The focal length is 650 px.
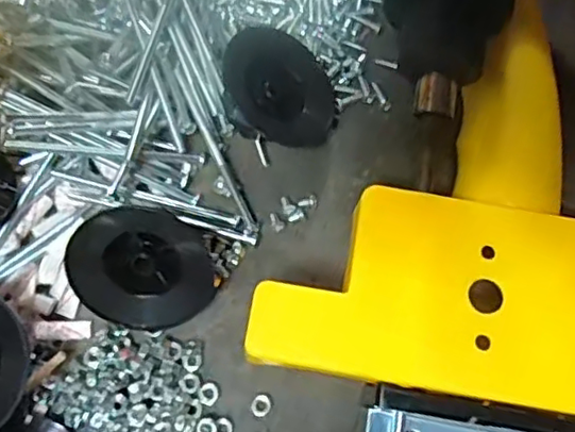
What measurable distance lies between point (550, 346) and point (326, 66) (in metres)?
0.138

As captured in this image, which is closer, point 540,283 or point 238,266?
point 540,283

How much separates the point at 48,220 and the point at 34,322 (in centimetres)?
3.9

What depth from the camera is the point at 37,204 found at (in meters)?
0.243

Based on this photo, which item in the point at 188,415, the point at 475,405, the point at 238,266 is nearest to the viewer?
the point at 475,405

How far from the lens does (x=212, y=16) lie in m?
0.269

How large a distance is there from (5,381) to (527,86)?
0.204 meters

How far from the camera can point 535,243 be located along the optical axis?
200 millimetres

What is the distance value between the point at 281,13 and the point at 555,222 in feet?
0.454

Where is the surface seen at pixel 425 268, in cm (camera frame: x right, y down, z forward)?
(4.2, 1.6, 19.7)

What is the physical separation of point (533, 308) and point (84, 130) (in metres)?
0.167

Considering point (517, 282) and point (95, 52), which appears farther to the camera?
point (95, 52)

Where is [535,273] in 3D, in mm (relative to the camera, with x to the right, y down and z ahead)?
(75, 18, 197)

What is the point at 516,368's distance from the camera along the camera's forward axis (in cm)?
18.8

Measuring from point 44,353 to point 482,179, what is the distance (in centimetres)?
16.4

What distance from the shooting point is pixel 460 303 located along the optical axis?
0.193 metres

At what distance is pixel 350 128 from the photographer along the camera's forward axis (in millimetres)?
262

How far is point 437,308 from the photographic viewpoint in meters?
0.193

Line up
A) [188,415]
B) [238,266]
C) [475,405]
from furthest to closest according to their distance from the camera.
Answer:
[238,266] > [188,415] > [475,405]

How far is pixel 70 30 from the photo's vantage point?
0.800 feet

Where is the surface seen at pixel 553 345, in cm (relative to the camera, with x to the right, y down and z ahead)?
(7.8, 3.8, 19.1)

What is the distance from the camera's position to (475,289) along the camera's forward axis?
19.5 cm

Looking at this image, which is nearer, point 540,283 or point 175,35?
point 540,283
